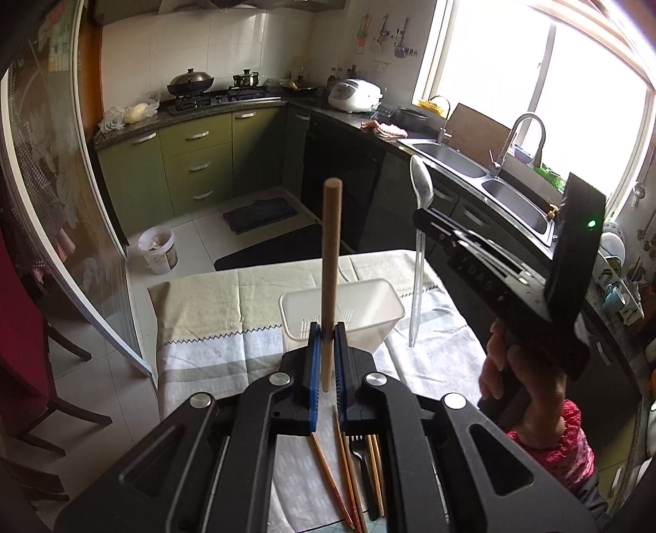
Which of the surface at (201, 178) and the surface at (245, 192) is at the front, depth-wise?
The surface at (201, 178).

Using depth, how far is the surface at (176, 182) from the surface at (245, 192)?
About 0.56 metres.

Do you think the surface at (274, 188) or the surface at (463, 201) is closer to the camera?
The surface at (463, 201).

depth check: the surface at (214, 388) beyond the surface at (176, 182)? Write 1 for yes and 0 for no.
0

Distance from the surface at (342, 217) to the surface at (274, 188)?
About 0.75 metres.

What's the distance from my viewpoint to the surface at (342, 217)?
About 1.49 metres.

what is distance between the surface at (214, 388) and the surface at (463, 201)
About 0.96 metres.

